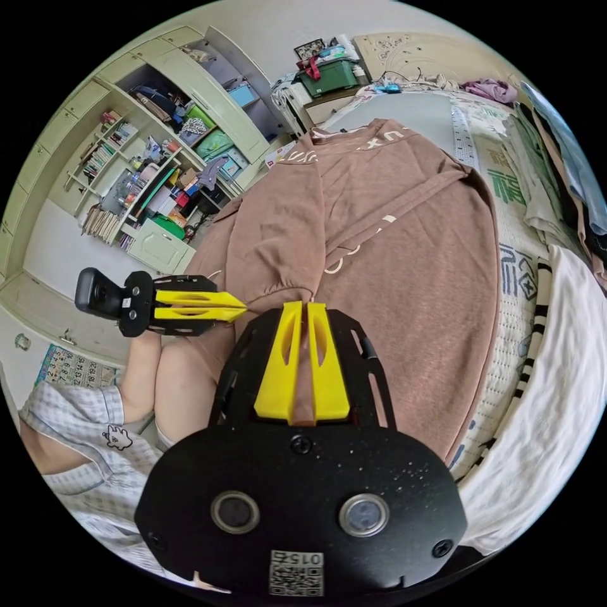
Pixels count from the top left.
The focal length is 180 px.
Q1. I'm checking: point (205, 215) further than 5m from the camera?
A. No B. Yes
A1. A

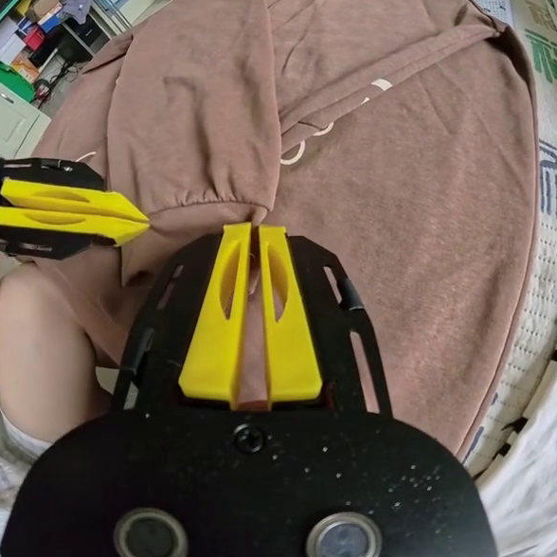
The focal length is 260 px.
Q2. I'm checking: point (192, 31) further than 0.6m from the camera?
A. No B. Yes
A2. A

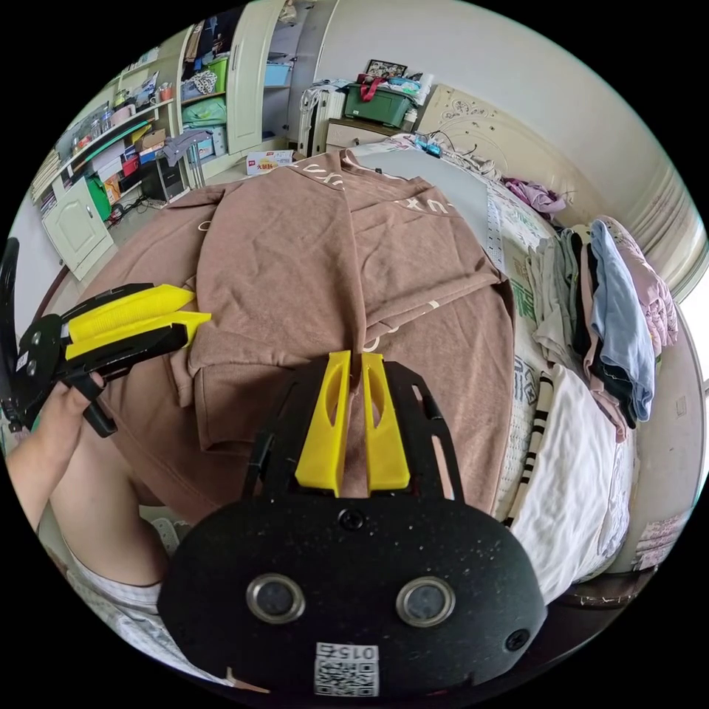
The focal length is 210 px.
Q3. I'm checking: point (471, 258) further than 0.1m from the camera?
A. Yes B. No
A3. A

